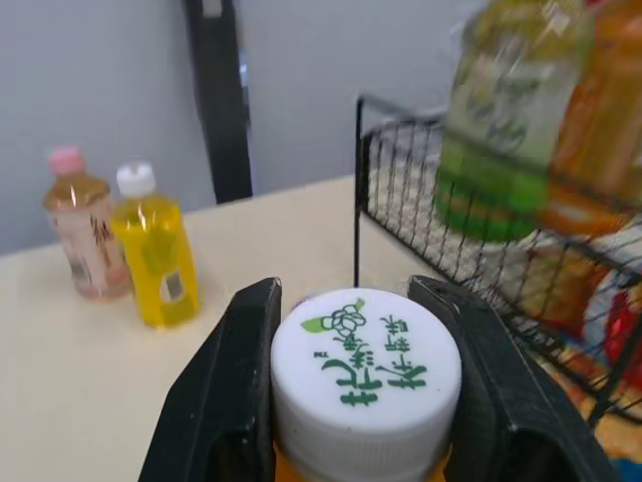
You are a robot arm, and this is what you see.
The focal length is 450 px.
nearer the camera, the surface at <301, 375> or the surface at <79, 172> = The surface at <301, 375>.
camera-to-surface at <542, 38> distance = 0.21 m.
3D dist the surface at <79, 172> to the surface at <77, 252> = 0.08 m.
the surface at <305, 362> z-depth = 0.07 m.
